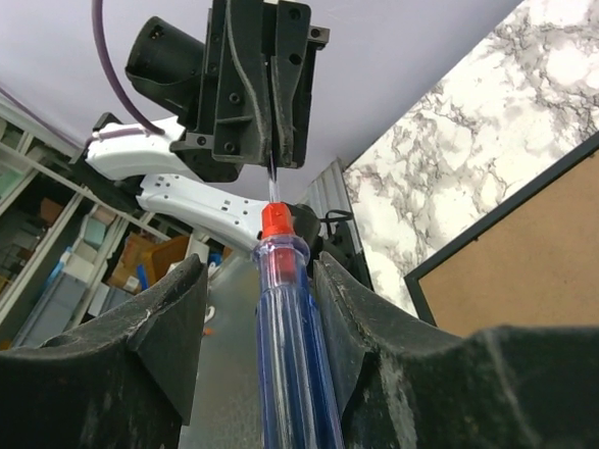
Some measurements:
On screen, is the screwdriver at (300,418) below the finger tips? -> Yes.
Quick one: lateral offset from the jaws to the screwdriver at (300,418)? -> Maybe 0.4 inches to the right.
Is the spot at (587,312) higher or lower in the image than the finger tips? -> In the image, the spot at (587,312) appears lower than the finger tips.
